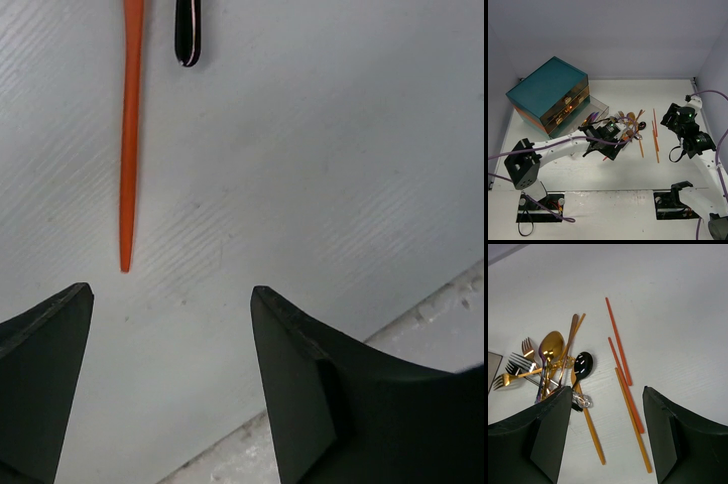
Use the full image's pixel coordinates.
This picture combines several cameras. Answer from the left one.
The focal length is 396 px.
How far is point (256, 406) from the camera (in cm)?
27.1
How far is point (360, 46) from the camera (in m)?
0.186
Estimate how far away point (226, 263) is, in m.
0.225
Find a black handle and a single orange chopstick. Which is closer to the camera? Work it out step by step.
Black handle: at (186, 34), depth ≈ 16.5 cm
Single orange chopstick: at (131, 131), depth ≈ 18.8 cm
Comparison: 16.5 < 18.8
Closer to the camera: black handle
